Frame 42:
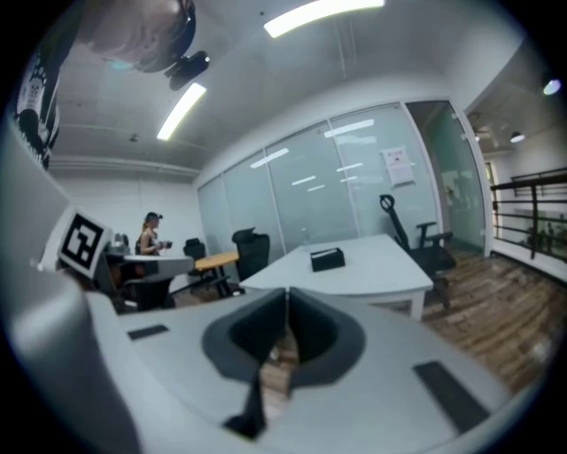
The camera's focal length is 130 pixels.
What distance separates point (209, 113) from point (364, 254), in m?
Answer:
3.63
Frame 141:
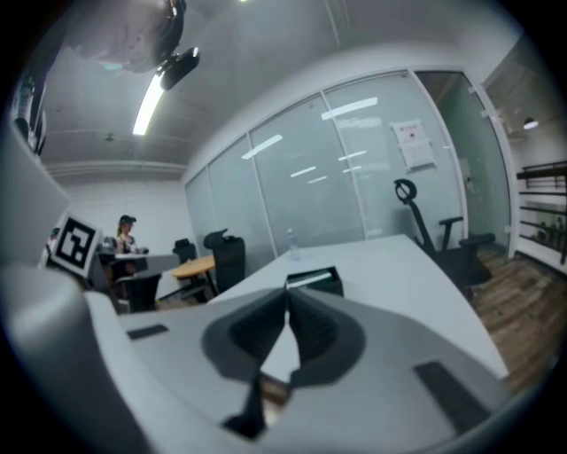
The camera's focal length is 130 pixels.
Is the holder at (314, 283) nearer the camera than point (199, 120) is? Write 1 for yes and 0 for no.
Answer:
1
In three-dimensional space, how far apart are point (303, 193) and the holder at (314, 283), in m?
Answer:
1.14
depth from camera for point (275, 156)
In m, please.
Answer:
1.53
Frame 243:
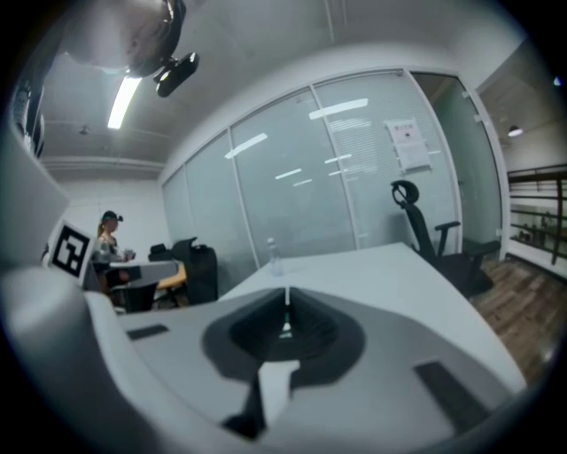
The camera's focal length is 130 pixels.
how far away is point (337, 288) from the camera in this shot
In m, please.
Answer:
0.51
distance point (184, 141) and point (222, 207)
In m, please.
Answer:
1.70
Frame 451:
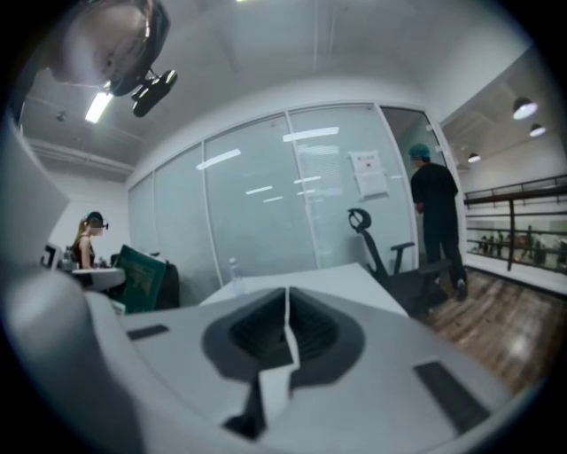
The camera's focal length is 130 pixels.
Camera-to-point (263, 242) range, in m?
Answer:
1.30
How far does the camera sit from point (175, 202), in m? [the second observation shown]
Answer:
2.70
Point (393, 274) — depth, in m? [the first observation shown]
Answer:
0.49
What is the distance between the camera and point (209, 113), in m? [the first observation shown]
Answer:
2.12
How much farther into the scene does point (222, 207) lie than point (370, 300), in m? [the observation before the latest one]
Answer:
1.24
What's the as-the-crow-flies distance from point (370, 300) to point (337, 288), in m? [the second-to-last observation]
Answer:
0.15
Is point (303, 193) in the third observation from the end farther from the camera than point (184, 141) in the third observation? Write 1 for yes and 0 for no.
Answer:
0
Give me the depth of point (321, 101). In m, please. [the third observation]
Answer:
1.02
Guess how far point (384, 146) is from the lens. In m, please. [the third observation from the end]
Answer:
0.98
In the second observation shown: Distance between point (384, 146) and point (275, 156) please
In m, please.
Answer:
1.20
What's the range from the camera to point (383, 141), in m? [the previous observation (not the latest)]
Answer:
0.90
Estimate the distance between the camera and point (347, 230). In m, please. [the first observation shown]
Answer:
1.63
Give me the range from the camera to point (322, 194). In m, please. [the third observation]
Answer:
1.16
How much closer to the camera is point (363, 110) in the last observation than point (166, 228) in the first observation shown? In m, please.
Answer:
1.41
